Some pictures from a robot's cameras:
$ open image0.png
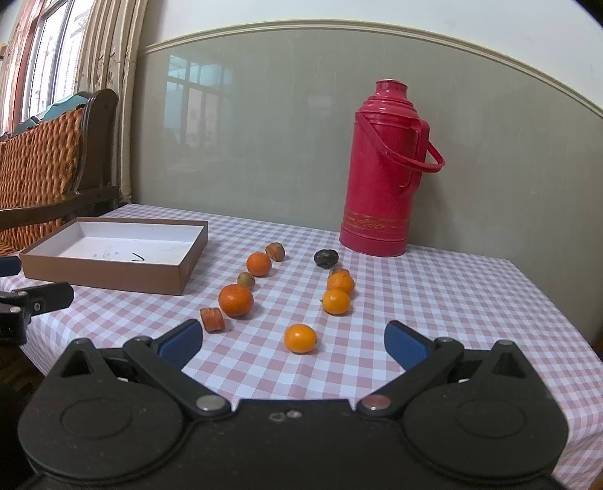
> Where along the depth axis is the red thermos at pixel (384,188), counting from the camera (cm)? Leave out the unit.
51
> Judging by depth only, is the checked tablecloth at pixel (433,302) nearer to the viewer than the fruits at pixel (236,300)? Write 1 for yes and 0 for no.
0
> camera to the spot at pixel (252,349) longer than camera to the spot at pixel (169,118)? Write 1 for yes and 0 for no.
0
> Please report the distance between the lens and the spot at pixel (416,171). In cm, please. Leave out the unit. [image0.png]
46
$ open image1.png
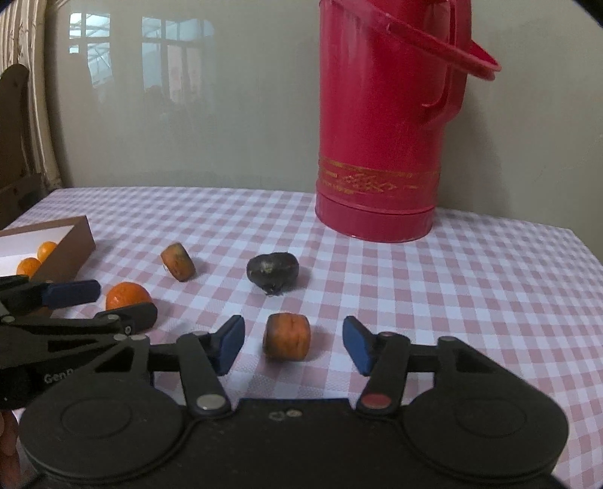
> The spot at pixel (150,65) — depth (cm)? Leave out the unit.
37
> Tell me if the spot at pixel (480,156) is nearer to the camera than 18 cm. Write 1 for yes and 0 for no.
0
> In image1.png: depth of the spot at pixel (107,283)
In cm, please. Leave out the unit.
23
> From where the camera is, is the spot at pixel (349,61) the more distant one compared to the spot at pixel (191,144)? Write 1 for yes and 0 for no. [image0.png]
0
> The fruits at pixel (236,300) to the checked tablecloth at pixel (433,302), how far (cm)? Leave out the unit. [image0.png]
29
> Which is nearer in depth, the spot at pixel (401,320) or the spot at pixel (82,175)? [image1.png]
spot at pixel (401,320)
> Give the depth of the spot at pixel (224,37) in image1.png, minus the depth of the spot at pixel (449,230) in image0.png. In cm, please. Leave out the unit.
-31
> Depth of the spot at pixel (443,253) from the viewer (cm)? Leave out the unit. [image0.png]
61
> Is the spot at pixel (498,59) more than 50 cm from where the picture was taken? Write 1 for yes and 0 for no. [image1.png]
0
